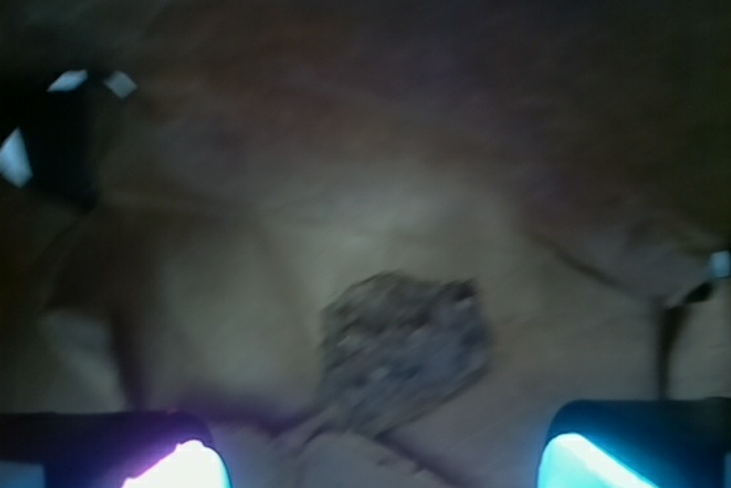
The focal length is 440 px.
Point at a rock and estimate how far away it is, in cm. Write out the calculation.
Position in the image: (406, 341)
Edge pixels: (322, 378), (480, 310)
Size in the image = √((480 - 322)² + (378 - 310)²) = 172 px
Real size ≈ 3.7 cm
Depth = focal length × real size / size in the image = 440 × 3.7 / 172 = 9.5 cm
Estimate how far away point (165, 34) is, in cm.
7.9
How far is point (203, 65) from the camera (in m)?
0.090
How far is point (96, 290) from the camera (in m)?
0.113
